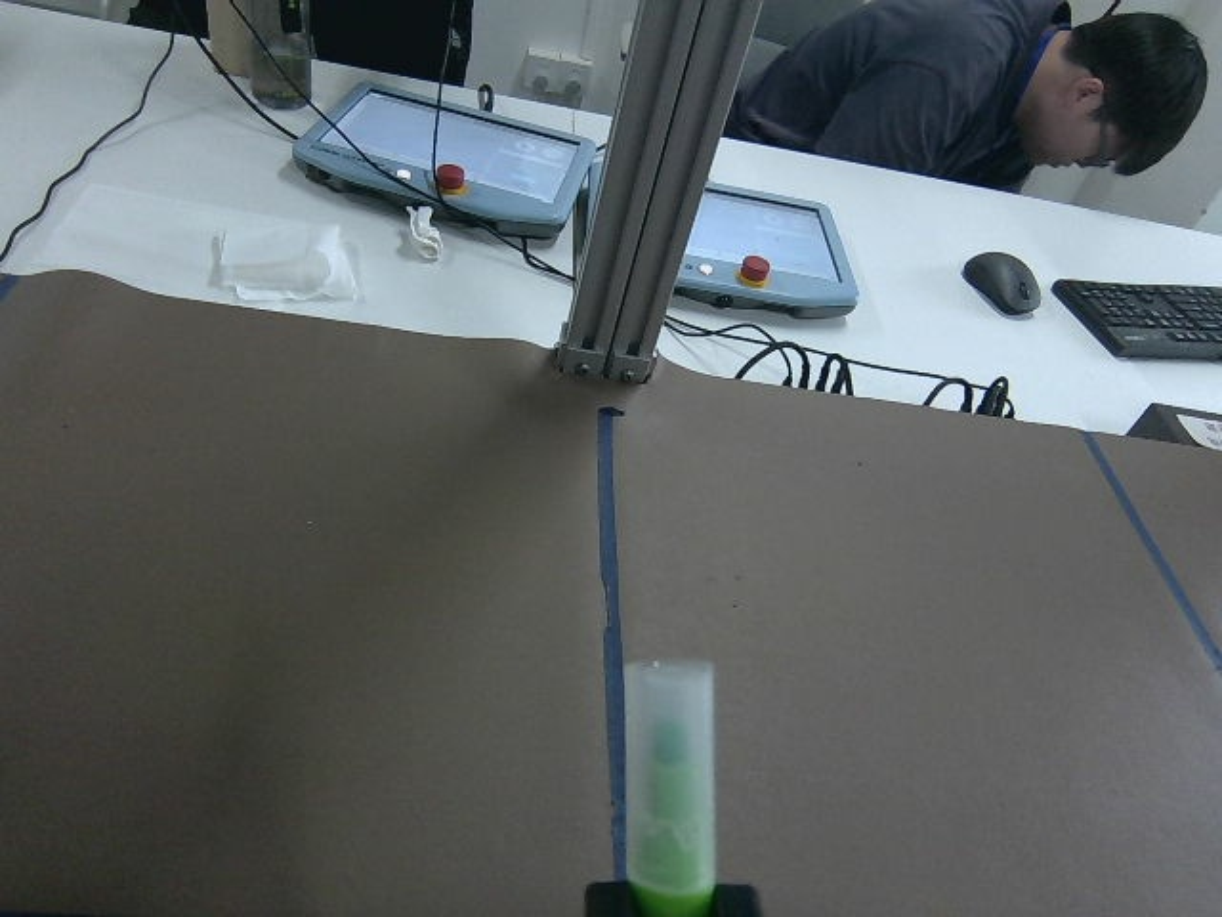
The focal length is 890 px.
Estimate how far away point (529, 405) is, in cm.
60.2
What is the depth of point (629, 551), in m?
0.53
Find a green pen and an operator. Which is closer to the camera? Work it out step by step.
Green pen: pixel (669, 789), depth ≈ 15.6 cm
Operator: pixel (955, 86), depth ≈ 143.7 cm
Depths: 15.6 < 143.7
Closer: green pen
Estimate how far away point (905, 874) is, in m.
0.42
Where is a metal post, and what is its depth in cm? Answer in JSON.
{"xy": [640, 190], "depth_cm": 53.0}
